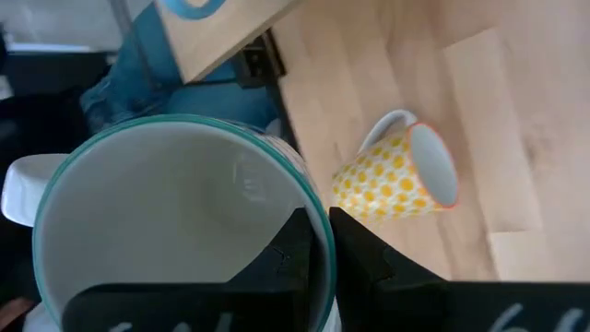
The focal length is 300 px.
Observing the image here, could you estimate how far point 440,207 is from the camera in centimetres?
25.8

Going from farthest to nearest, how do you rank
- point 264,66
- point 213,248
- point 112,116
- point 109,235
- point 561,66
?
point 112,116 → point 264,66 → point 561,66 → point 213,248 → point 109,235

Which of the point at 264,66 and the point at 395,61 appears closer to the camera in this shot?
the point at 395,61

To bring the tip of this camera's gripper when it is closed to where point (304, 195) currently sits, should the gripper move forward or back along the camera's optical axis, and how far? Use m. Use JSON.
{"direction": "back", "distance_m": 0.026}

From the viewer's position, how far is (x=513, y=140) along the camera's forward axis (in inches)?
10.65

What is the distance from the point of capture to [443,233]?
1.085ft

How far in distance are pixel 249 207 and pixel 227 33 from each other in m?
0.18

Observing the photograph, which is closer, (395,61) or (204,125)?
(204,125)

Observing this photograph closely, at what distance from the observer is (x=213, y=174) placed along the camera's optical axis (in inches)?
5.09

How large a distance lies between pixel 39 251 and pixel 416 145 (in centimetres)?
28.8

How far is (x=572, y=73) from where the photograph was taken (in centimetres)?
23.7

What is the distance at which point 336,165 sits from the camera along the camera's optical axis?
391 millimetres

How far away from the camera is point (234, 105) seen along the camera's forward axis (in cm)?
60.8

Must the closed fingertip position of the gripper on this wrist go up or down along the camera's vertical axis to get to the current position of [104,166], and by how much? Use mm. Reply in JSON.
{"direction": "up", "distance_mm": 19}

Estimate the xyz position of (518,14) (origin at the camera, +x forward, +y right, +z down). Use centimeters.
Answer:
(24.6, 18.8, -12.8)

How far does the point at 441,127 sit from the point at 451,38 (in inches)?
3.36

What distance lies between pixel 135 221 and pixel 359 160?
0.23 m

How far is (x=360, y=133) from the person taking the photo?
35.9 cm

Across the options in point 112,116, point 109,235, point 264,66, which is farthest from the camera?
point 112,116

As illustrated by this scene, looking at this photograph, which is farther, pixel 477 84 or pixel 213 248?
pixel 477 84

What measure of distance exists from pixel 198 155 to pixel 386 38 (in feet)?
0.89

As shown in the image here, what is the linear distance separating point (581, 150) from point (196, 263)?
0.31 m

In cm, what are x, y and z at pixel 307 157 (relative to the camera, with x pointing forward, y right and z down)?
(41.5, 1.9, -1.4)

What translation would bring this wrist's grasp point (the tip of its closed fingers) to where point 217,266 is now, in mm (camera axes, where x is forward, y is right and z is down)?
(21, -44, 26)

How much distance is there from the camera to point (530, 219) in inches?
10.98

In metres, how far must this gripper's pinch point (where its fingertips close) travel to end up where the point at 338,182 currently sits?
0.22

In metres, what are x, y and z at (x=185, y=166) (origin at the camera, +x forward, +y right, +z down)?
(0.121, -0.044, 0.000)
